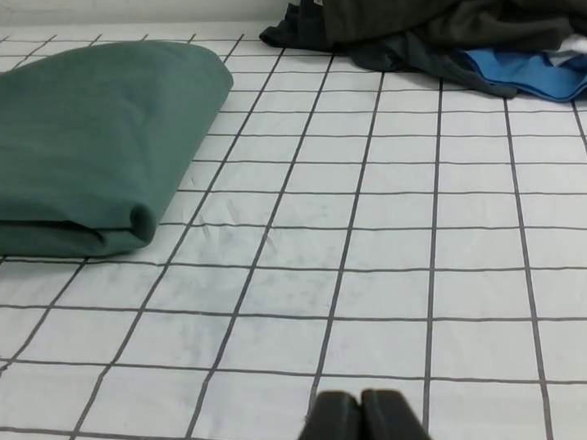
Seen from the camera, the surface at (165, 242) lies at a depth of 44.8 centimetres.
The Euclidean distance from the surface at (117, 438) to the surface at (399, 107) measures 34.4 centimetres.
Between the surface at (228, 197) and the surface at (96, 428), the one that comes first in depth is the surface at (96, 428).
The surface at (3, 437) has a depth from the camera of 33.1 centimetres.
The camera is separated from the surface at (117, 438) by 32.2 centimetres.
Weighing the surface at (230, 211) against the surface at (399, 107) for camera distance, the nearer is the surface at (230, 211).
